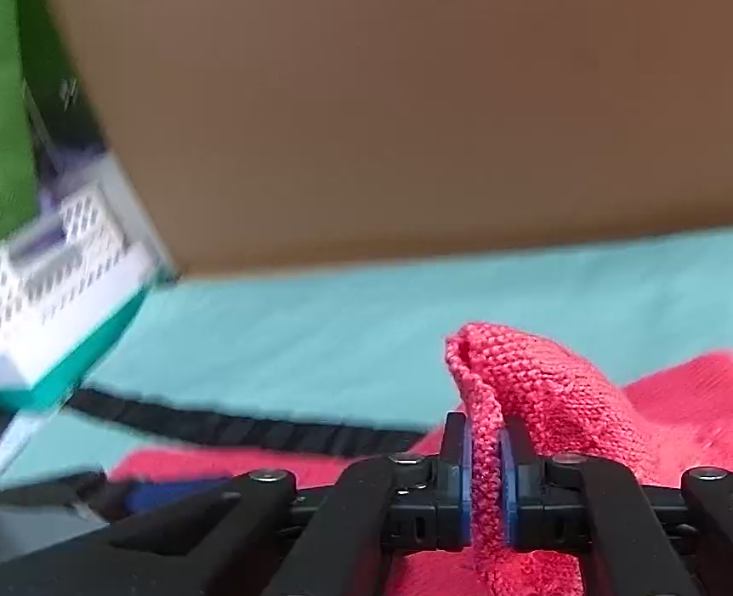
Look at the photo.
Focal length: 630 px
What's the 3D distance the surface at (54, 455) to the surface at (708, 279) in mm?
459 mm.
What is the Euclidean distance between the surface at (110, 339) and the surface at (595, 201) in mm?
480 mm.
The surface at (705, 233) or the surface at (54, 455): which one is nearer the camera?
The surface at (705, 233).
